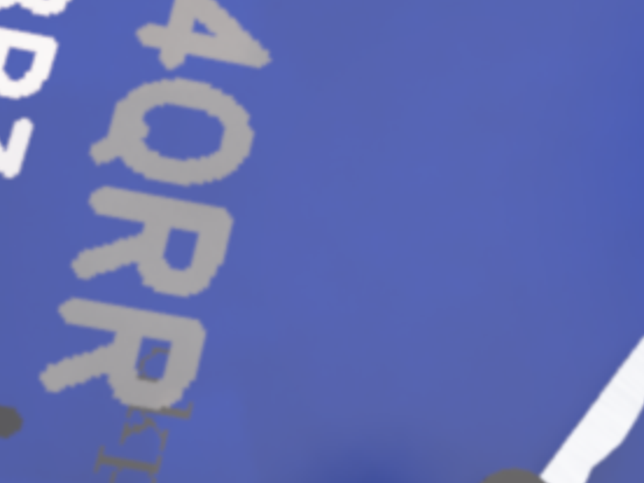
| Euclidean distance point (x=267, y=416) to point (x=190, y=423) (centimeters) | 1.1 |
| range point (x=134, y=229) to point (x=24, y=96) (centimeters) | 2.9 |
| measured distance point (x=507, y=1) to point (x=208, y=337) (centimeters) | 7.6 |
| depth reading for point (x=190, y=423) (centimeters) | 16.7 |
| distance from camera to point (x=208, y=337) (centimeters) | 17.0 |
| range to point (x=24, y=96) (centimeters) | 18.2 |
